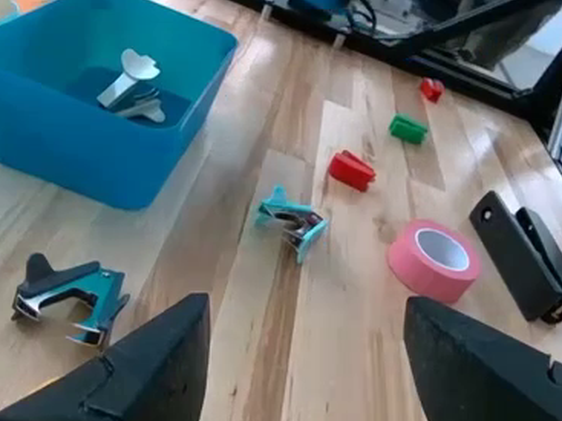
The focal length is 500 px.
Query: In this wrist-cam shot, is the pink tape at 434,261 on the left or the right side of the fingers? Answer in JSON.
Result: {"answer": "right"}
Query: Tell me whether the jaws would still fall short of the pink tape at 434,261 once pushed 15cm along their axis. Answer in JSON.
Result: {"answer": true}
